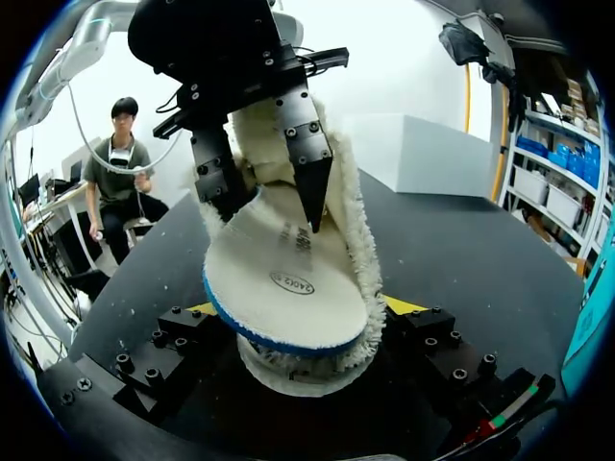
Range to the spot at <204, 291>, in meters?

Roughly 0.134 meters from the viewpoint.

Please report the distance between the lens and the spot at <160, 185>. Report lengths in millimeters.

Its depth is about 1392 millimeters.

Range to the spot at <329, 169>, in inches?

Somewhere near 4.2 inches.

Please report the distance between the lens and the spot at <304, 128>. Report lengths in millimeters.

103 millimeters from the camera.

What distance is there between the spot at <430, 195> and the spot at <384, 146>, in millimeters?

It's about 130 millimeters.

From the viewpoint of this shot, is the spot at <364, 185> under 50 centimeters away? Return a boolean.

True

